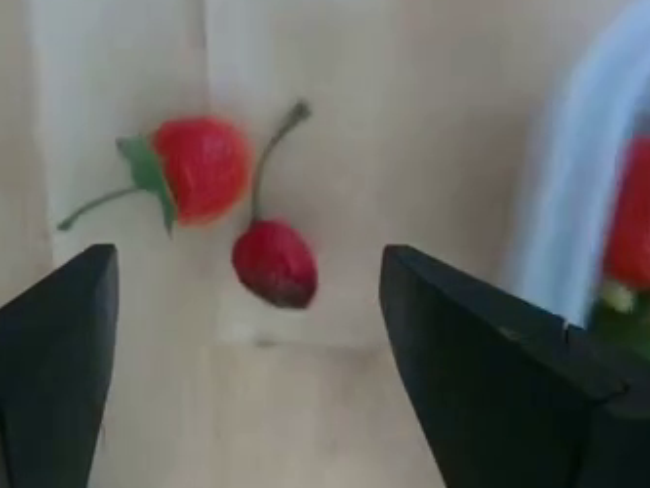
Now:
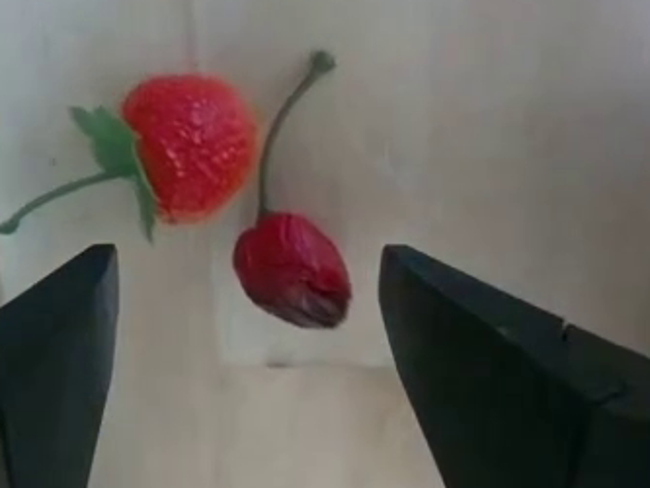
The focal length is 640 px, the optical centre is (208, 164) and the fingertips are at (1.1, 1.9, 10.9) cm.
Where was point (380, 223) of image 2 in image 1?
[343, 232]
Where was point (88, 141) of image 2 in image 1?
[127, 163]
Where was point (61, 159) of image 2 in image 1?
[106, 175]
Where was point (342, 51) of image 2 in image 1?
[317, 103]
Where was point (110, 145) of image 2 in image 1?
[143, 166]
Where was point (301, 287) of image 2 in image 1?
[282, 279]
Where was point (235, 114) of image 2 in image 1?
[235, 146]
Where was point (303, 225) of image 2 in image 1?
[285, 231]
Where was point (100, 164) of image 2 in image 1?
[135, 180]
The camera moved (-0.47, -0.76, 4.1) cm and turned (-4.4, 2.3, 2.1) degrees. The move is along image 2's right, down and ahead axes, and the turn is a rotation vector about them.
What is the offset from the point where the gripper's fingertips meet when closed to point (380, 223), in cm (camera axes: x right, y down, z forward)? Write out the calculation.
Match in image 1: (343, 232)
Lens distortion: small
Without the rotation = (343, 232) rotated by (4.4, -2.3, -2.1) degrees = (317, 178)
Shift in x = 317 - 380 = -63 px
Pixels from centre = 317 - 208 = 109 px
Depth = (focal length · move right - pixels from centre · move ahead) / shift = (640 · (-0.47) - 109 · 4.1) / (-63) = (-300.8 - 446.9) / (-63) = -747.7 / (-63) = 11.9 cm
Right of the camera = (x - centre x) · depth / focal length = (380 - 208) · 11.9 / 640 = 3.2 cm
Down from the camera = (y - centre y) · depth / focal length = (223 - 164) · 11.9 / 640 = 1.1 cm
Offset = (right, down, depth) - fingertips = (3.2, 1.1, 11.9) - (1.1, 1.9, 10.9) = (2.1, -0.8, 1.0) cm
Between the fingers? maybe
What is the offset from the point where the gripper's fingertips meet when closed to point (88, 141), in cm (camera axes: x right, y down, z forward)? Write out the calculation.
Match in image 1: (127, 163)
Lens distortion: small
Without the rotation = (127, 163) rotated by (4.4, -2.3, -2.1) degrees = (100, 117)
Shift in y = 117 - 141 = -24 px
Pixels from centre = 117 - 164 = -47 px
Depth = (focal length · move down - pixels from centre · move ahead) / shift = (640 · (-0.76) - (-47) · 4.1) / (-24) = (-486.4 - (-192.7)) / (-24) = -293.7 / (-24) = 12.2 cm
Right of the camera = (x - centre x) · depth / focal length = (88 - 208) · 12.2 / 640 = -2.3 cm
Down from the camera = (y - centre y) · depth / focal length = (141 - 164) · 12.2 / 640 = -0.4 cm
Offset = (right, down, depth) - fingertips = (-2.3, -0.4, 12.2) - (1.1, 1.9, 10.9) = (-3.4, -2.3, 1.3) cm
Between the fingers? no
